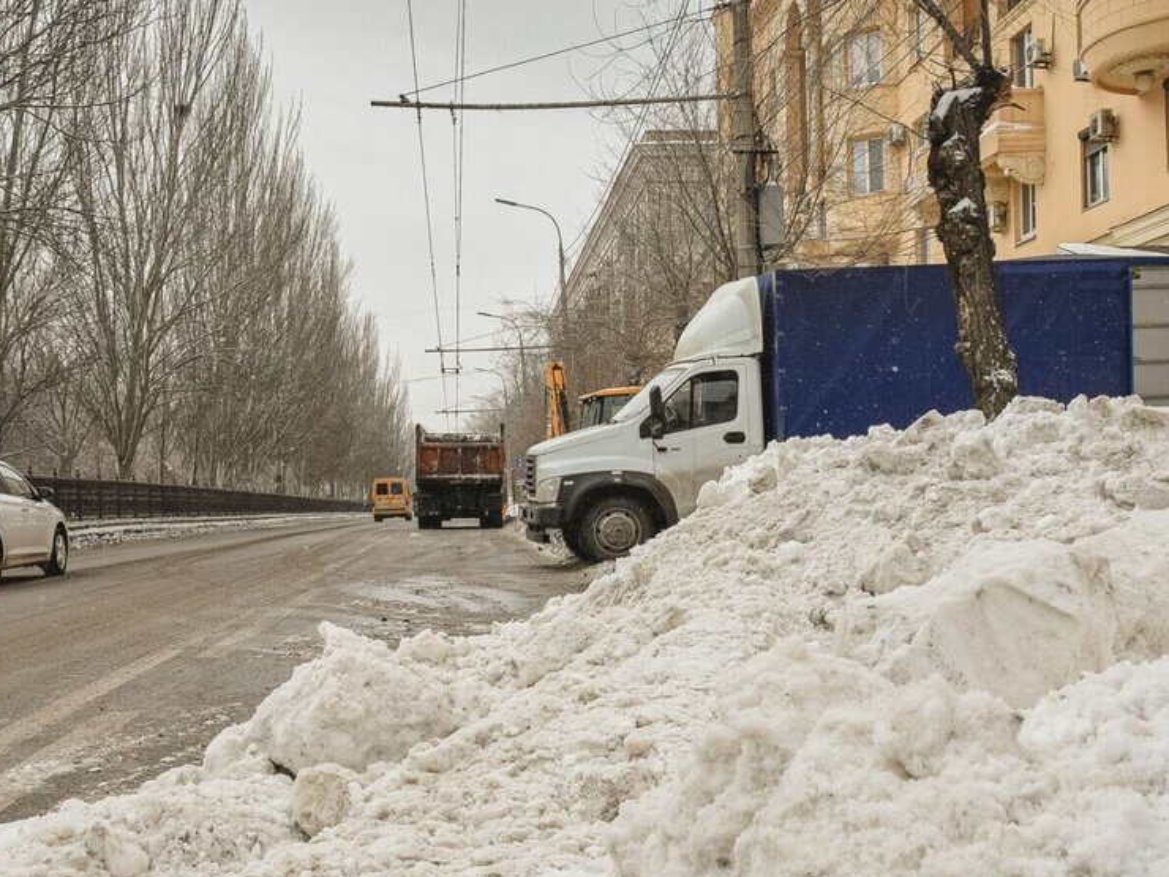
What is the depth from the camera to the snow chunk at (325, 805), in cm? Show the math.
Edge pixels: (318, 764), (318, 834)
True span across the line of sight ≈ 20.5 cm
Apparent span = 834 - 764 = 70 px
Focal length ≈ 1130 px
Depth = focal length × true span / apparent span = 1130 × 20.5 / 70 = 330.9 cm
